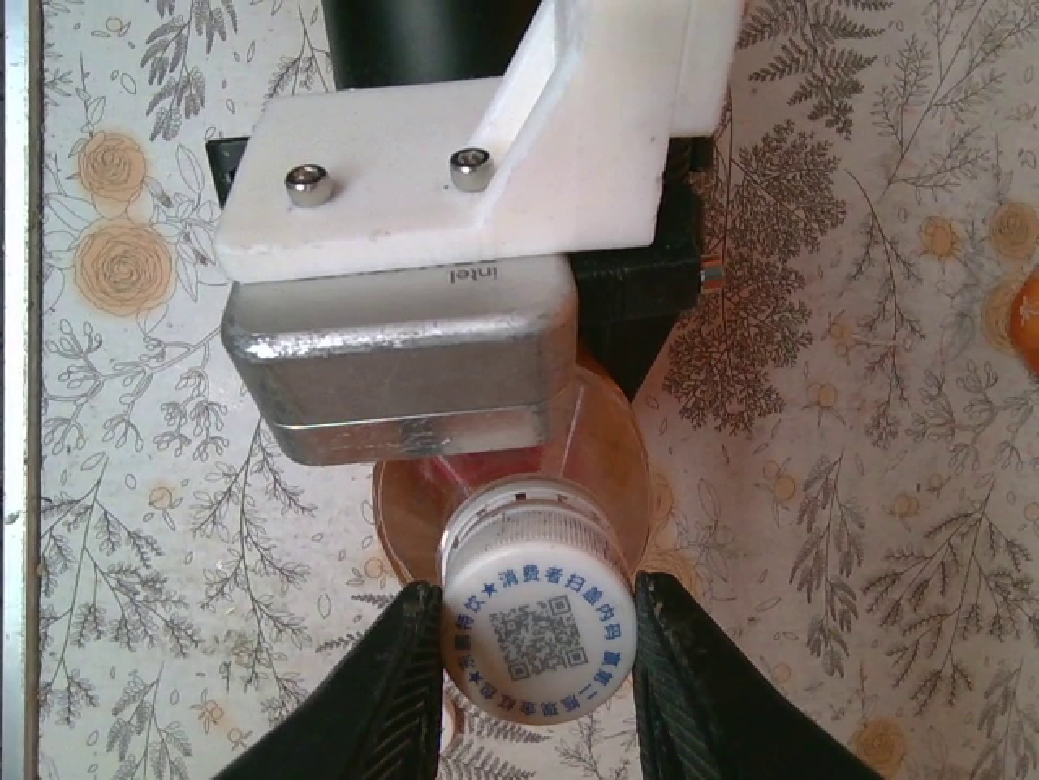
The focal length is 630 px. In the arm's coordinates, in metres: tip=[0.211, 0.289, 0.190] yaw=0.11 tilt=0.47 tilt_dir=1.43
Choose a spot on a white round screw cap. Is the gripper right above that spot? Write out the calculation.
White round screw cap: at (536, 631)
Going straight down, the gripper lands at: (535, 607)
Offset right in the picture: about -0.001 m
Offset up in the picture: about -0.002 m
Picture right, in the arm's axes = (cos(yaw), sin(yaw)) = (cos(0.11), sin(0.11)) = (0.994, 0.110)
Picture up, in the arm's axes = (-sin(yaw), cos(yaw)) = (-0.110, 0.994)
Move = offset right * picture right + offset up * picture up = -0.001 * (0.994, 0.110) + (-0.002) * (-0.110, 0.994) = (-0.001, -0.002) m
Target = tip + move = (0.211, 0.289) + (-0.001, -0.002) = (0.210, 0.287) m
Length of the move = sqrt((-0.001)^2 + (-0.002)^2) = 0.002 m
Lined up (within 0.02 m)? 0.002 < 0.02, so yes
